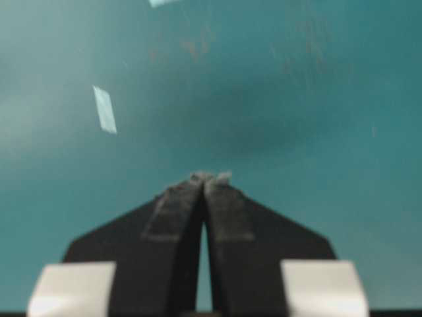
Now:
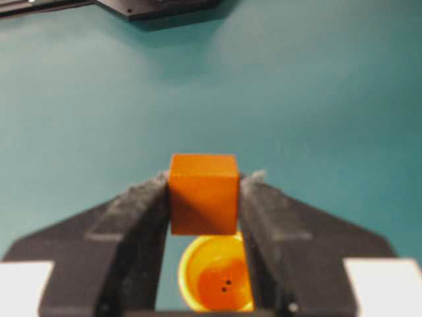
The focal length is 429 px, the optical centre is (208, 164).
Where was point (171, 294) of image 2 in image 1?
out of view
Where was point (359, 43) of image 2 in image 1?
out of view
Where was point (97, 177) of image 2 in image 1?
out of view
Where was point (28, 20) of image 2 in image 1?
out of view
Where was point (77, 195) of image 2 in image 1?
out of view
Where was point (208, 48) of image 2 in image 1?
out of view
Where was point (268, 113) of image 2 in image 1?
out of view
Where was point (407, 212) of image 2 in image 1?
out of view
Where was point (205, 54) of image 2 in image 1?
out of view
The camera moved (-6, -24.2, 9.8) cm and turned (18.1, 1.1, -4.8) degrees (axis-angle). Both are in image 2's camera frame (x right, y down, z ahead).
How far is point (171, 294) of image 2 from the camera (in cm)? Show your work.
In image 1: out of view, so can't triangulate
Depth ≈ 32.0 cm
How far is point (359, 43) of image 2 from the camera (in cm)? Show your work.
In image 1: out of view, so can't triangulate
Depth ≈ 41.4 cm
